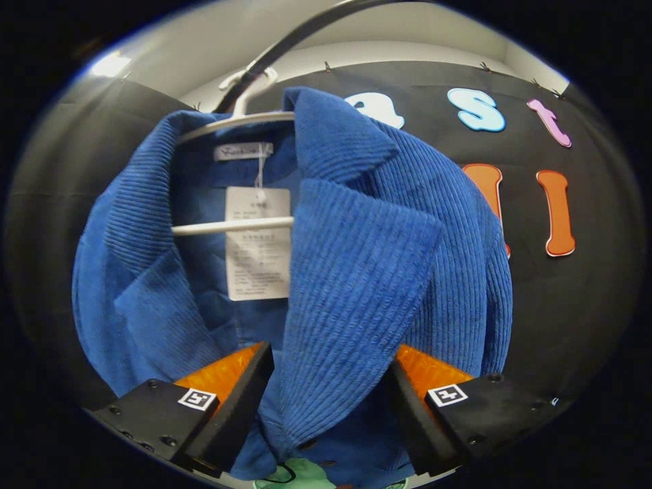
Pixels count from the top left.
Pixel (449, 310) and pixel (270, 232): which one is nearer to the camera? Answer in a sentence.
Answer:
Of the two, pixel (449, 310) and pixel (270, 232), the one nearest the camera is pixel (449, 310).
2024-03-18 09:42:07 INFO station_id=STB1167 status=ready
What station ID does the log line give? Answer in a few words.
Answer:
STB1167
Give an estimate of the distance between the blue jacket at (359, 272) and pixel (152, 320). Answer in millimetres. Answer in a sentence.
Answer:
Taking depth into account, the blue jacket at (359, 272) and pixel (152, 320) are 146 mm apart.
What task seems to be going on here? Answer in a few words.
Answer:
Handling a jacket on a hanger
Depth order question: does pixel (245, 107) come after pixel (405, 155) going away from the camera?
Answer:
yes
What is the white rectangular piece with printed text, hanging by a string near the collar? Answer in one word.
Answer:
Tag
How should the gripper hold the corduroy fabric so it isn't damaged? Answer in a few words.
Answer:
Gently, without pulling or snagging it
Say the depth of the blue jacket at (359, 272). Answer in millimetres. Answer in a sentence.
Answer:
The blue jacket at (359, 272) is at a depth of 86 mm.
